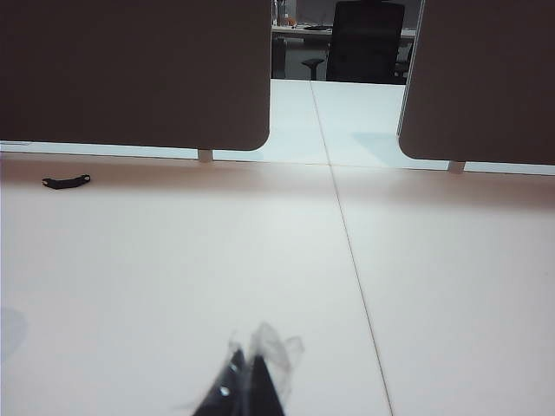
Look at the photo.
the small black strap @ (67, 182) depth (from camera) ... 51.8 centimetres.
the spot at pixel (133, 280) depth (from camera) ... 35.7 centimetres.
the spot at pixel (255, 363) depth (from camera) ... 28.2 centimetres.
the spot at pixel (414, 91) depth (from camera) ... 55.8 centimetres.
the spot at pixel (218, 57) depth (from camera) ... 52.4 centimetres.
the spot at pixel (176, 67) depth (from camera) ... 52.9 centimetres.
